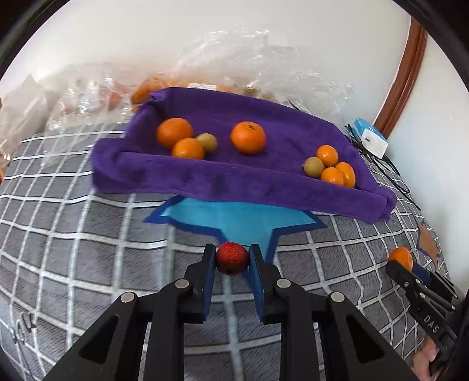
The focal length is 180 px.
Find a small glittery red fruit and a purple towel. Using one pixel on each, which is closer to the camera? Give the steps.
Small glittery red fruit: at (232, 258), depth ≈ 10.9 cm
Purple towel: at (234, 179), depth ≈ 15.1 cm
Compare the depths: 10.9 < 15.1
Answer: small glittery red fruit
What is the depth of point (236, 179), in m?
0.152
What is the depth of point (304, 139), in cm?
28.5
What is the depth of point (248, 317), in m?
0.107
